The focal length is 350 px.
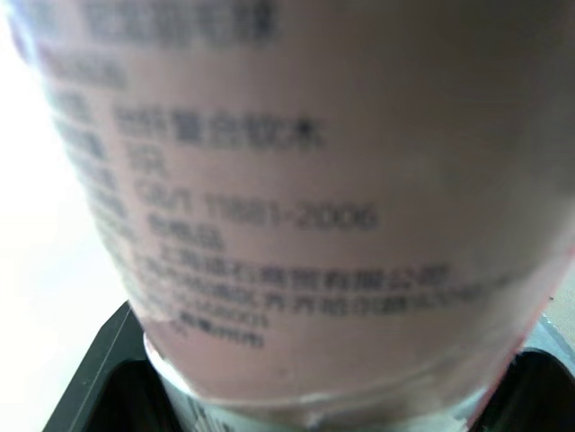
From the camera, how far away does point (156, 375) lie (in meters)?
0.060

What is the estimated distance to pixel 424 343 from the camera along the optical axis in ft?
0.169

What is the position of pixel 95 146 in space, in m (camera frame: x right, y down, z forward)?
(-0.029, -0.010, 0.053)

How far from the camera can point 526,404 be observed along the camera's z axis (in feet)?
0.201

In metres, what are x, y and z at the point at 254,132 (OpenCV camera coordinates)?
(-0.004, -0.009, 0.041)

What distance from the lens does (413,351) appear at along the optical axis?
0.170 feet

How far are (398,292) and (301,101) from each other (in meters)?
0.029

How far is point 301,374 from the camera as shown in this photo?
0.174 feet

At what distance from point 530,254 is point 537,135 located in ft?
0.061

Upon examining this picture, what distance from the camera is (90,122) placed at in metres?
0.051

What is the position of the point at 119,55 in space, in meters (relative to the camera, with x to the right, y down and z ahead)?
(-0.020, -0.019, 0.042)

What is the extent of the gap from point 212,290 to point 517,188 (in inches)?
1.74

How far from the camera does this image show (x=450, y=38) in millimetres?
35

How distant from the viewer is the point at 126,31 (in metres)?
0.040

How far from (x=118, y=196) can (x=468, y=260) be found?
0.173ft

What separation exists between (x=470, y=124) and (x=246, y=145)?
2.6cm

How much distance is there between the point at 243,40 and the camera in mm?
36

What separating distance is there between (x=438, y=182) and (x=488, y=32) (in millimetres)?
16
